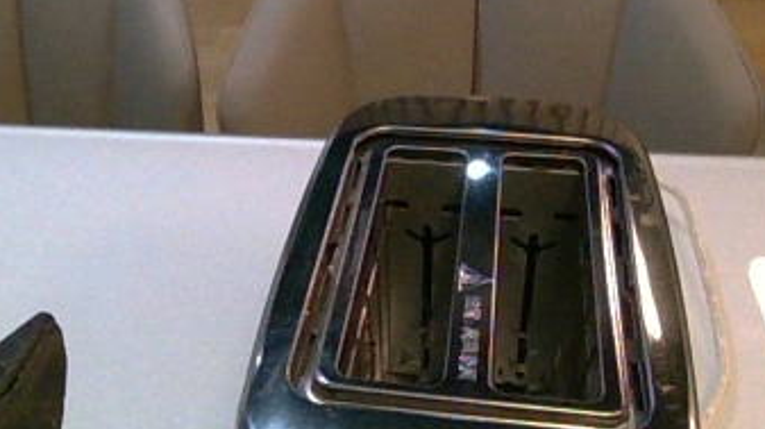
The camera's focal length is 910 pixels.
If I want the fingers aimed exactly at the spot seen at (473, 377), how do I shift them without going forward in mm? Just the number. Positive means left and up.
-29, -149

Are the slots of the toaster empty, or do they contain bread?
They are empty.

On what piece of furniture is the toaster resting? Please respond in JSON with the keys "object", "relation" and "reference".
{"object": "toaster", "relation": "on", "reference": "white table"}

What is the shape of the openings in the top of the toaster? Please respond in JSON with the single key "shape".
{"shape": "rectangular"}

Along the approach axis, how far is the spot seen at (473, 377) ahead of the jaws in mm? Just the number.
148

